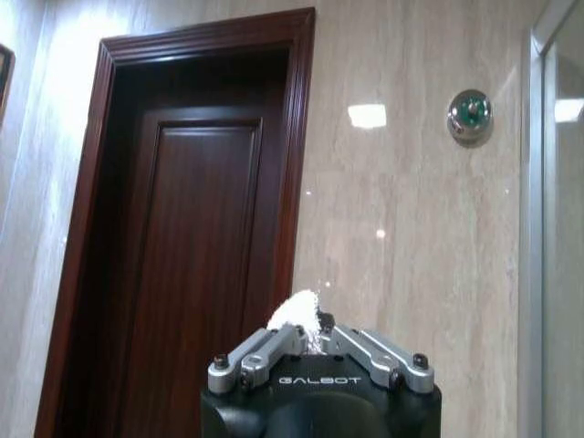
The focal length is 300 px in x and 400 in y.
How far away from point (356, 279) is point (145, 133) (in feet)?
2.944

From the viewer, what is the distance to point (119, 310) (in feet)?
3.506

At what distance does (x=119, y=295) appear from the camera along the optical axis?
107.8 centimetres

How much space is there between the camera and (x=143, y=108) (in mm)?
1133

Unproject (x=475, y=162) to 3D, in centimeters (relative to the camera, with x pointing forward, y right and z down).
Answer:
(67.4, 41.4, -10.7)

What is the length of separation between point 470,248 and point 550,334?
178 mm

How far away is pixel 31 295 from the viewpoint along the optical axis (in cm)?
108.0

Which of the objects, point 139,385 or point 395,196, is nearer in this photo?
point 395,196

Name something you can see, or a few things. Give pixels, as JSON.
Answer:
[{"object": "towel", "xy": [297, 312]}]

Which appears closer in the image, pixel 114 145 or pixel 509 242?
pixel 509 242

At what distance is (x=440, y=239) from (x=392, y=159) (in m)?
0.181

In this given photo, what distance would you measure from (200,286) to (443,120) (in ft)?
2.614

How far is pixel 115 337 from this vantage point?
3.474ft

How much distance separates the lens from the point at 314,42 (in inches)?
32.97

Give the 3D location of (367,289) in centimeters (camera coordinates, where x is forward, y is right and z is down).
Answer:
(71.2, 17.4, 11.6)

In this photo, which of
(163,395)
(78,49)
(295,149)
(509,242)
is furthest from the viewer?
(78,49)

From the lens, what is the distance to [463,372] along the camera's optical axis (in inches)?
24.56

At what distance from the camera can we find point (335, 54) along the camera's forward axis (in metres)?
0.813
